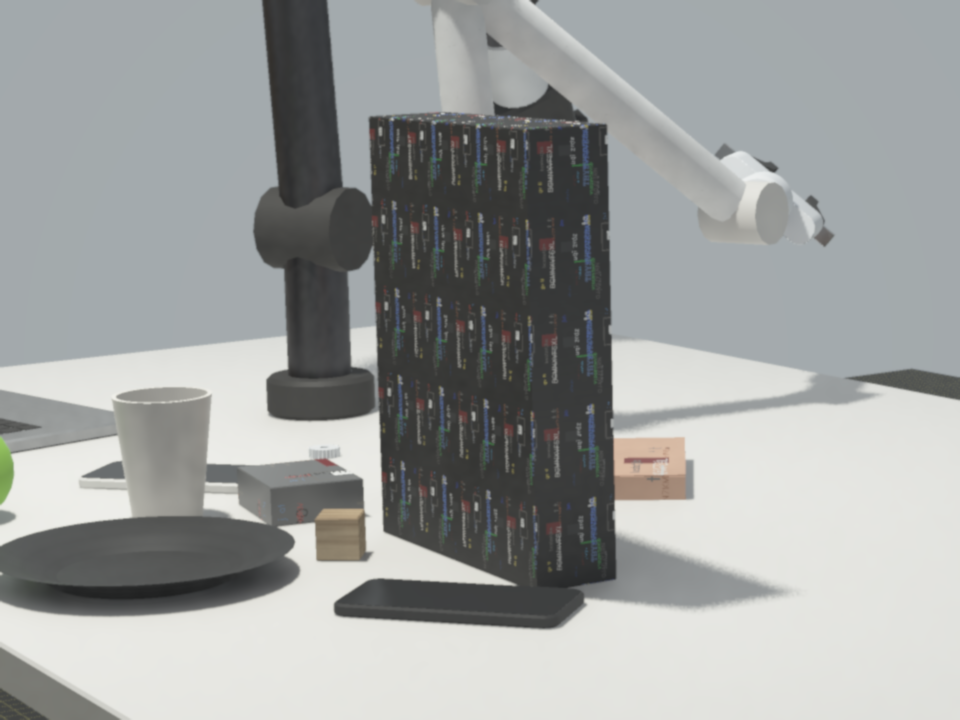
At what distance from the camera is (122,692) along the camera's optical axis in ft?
4.535

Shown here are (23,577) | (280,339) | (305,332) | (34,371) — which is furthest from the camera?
(280,339)

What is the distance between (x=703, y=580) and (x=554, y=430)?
139 millimetres

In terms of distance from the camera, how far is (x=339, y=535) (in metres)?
1.673

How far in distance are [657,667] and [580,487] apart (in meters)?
0.205

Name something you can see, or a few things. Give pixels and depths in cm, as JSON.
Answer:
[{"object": "gear", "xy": [324, 451], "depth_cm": 202.9}, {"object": "box", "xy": [496, 342], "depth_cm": 158.9}]

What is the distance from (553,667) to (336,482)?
42.5cm

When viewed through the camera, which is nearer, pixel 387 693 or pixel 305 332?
pixel 387 693

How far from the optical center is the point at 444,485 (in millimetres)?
1670

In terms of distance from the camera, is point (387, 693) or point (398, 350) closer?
point (387, 693)

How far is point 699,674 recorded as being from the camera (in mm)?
1385

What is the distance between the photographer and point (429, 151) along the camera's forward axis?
64.63 inches

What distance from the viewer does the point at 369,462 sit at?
6.597ft

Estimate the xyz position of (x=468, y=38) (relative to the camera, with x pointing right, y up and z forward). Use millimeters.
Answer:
(-9, 255, 1989)

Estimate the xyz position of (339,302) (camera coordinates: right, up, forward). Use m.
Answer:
(-0.124, 0.051, 2.213)

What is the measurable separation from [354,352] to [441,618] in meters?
1.104

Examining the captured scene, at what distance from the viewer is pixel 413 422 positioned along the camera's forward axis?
1701 mm

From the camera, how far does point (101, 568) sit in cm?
165.7
